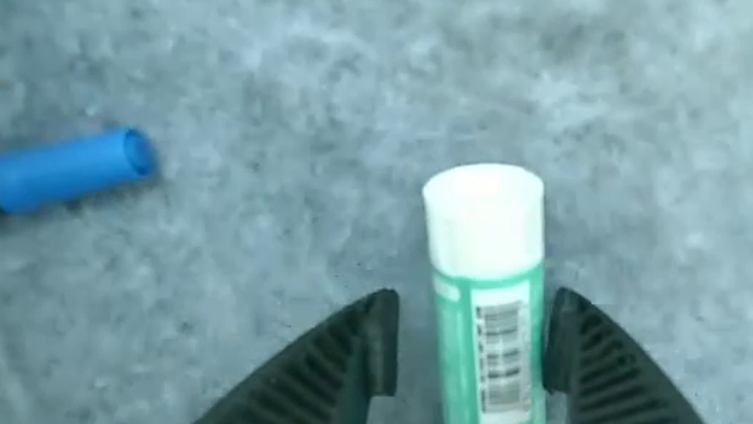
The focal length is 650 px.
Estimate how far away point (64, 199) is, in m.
0.114
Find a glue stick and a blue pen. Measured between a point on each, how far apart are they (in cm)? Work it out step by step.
Glue stick: at (485, 240), depth ≈ 9.8 cm
Blue pen: at (23, 180), depth ≈ 10.9 cm
Gap in the image plane ≈ 7.7 cm
Depth gap = 10.9 - 9.8 = 1.1 cm
Straight-line distance = √(gap in the image plane² + depth gap²) = √(7.7² + 1.1²) = 7.8 cm
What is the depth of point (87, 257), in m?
0.125
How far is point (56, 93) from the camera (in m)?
0.114
